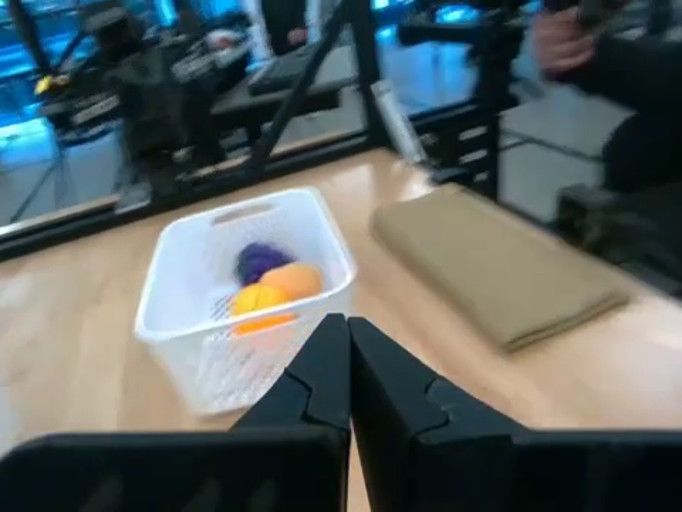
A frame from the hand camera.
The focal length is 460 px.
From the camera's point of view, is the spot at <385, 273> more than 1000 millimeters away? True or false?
False.
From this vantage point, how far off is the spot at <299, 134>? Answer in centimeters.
89.3 centimeters.
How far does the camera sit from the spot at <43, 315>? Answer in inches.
19.6 inches.
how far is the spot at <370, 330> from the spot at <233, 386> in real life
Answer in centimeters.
24.1 centimeters.
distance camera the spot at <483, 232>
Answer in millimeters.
460 millimeters.
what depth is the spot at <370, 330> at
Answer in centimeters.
9.7 centimeters.
